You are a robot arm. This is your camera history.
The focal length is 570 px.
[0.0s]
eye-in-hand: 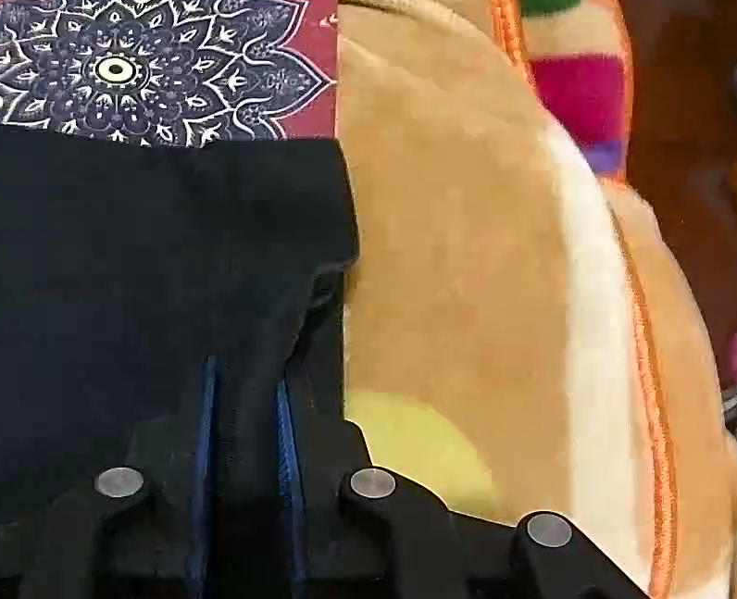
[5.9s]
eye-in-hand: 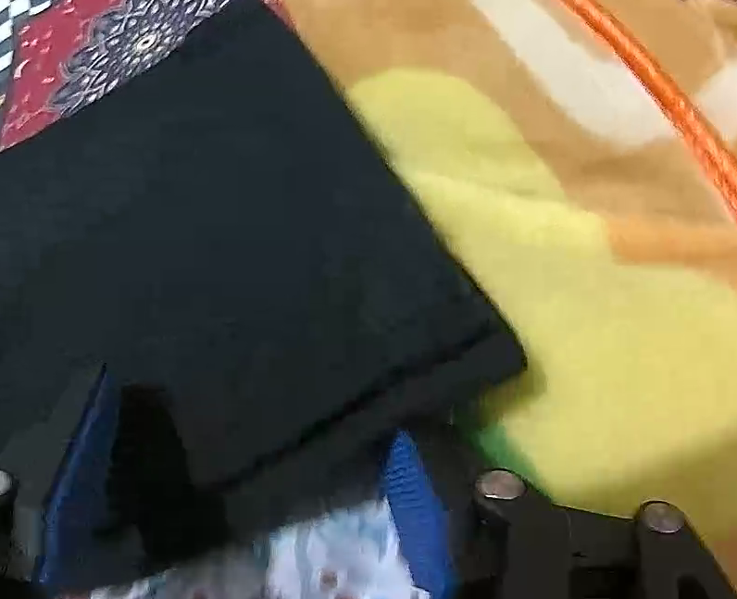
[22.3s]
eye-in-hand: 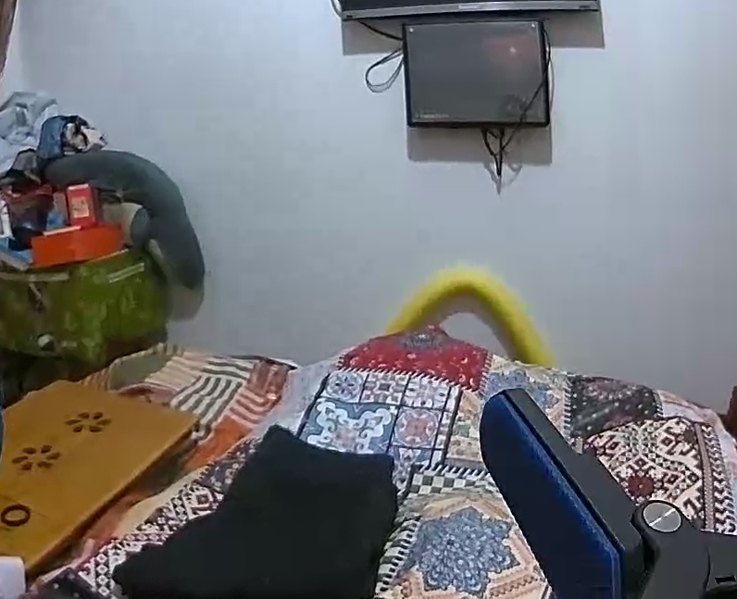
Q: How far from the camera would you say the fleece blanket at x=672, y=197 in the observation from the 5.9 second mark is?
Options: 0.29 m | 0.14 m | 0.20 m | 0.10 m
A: 0.14 m
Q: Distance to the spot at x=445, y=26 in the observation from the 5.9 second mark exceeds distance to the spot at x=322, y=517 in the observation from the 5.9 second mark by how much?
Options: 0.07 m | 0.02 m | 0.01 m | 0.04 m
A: 0.07 m
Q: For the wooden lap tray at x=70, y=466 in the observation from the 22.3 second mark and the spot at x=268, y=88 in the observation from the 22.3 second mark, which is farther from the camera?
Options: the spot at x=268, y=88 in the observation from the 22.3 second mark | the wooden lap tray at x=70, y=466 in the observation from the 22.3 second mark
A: the spot at x=268, y=88 in the observation from the 22.3 second mark
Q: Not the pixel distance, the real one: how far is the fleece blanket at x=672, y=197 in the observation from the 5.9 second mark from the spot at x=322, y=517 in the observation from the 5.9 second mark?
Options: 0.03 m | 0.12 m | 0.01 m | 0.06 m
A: 0.12 m
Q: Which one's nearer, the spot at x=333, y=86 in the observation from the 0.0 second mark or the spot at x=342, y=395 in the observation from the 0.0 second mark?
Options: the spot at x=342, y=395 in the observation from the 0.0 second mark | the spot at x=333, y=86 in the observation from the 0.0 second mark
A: the spot at x=342, y=395 in the observation from the 0.0 second mark
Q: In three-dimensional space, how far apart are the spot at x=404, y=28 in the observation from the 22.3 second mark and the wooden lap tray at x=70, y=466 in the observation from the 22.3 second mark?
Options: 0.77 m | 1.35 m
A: 1.35 m
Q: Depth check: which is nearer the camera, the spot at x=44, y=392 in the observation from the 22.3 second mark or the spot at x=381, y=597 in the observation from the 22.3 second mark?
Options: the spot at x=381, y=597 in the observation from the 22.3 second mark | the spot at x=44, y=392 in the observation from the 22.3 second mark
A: the spot at x=381, y=597 in the observation from the 22.3 second mark
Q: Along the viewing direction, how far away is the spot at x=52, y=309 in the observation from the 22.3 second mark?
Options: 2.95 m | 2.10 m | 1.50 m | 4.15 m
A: 1.50 m
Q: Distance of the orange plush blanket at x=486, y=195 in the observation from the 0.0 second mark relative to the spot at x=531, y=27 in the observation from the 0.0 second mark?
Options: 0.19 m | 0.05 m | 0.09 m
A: 0.09 m
